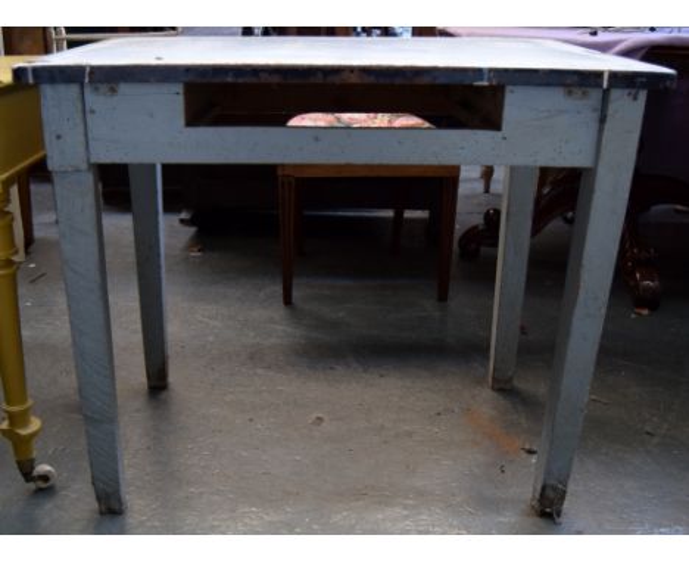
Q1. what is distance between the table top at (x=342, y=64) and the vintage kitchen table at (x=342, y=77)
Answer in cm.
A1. Approx. 2cm.

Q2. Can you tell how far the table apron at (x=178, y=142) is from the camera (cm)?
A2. Approx. 151cm.

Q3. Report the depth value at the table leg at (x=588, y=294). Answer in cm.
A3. Approx. 161cm.

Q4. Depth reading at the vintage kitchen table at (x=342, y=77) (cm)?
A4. Approx. 144cm.

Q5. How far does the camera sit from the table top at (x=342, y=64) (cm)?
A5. Approx. 145cm.

